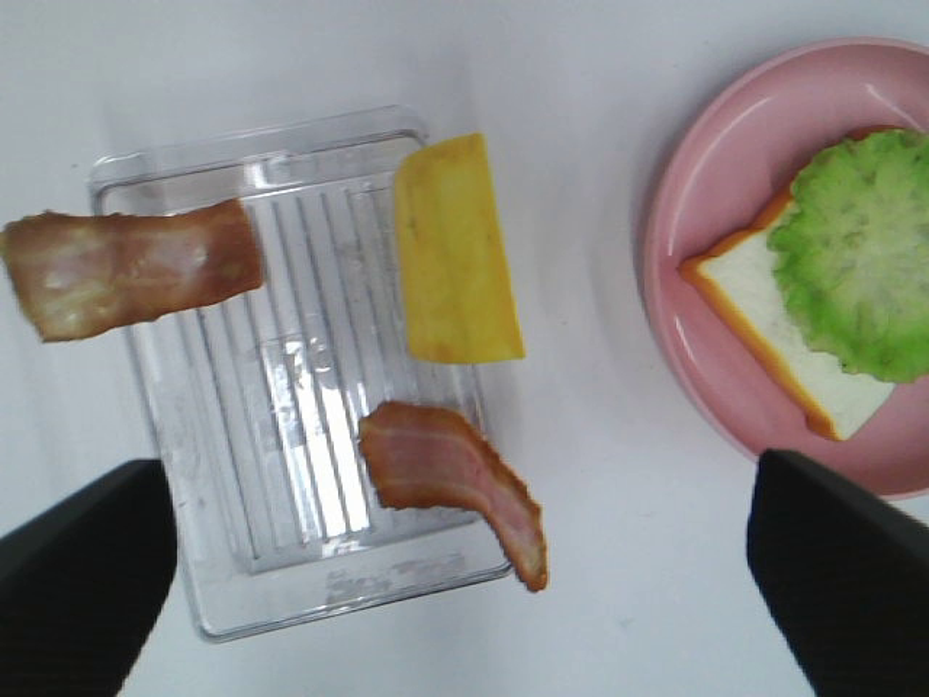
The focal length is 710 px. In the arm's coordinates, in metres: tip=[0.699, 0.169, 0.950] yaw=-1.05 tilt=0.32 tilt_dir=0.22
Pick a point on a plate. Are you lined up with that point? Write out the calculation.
Plate: at (820, 90)
Spot straight below the gripper: (406, 358)
Error right in the image ≈ 0.191 m
Error up in the image ≈ 0.129 m
Image right, in the arm's axes = (cos(yaw), sin(yaw)) = (cos(-1.05), sin(-1.05)) = (0.498, -0.867)
Image up, in the arm's axes = (-sin(yaw), cos(yaw)) = (0.867, 0.498)
Move = error right · image right + error up · image up = 0.191 · (0.498, -0.867) + 0.129 · (0.867, 0.498) = (0.207, -0.101) m
Goal = tip + move = (0.699, 0.169) + (0.207, -0.101) = (0.906, 0.068) m
Distance to move = √(0.207² + (-0.101)²) = 0.230 m
Lined up (within 0.02 m)? 0.230 ≥ 0.02, so no
